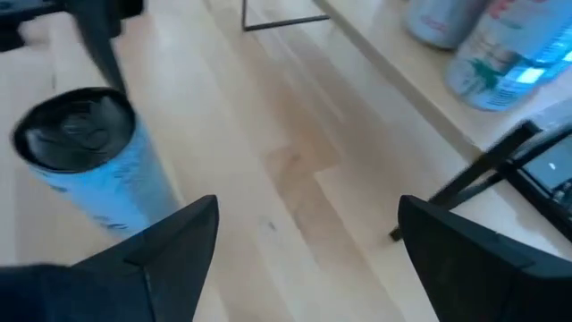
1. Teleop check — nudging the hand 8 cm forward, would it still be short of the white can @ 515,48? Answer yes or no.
yes
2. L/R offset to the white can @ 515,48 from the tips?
right 0.133 m
